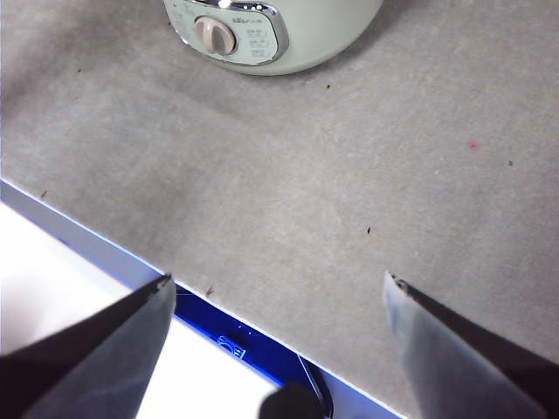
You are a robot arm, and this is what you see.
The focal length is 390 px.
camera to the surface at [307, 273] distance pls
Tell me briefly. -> Estimated at 0.369 meters.
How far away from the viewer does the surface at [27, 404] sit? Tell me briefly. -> 0.063 meters or so.
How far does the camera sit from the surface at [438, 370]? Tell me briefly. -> It's about 0.099 meters away.
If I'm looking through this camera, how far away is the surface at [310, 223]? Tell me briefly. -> I'd say 0.383 meters.
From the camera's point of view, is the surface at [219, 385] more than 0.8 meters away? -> No
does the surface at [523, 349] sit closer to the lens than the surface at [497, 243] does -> Yes
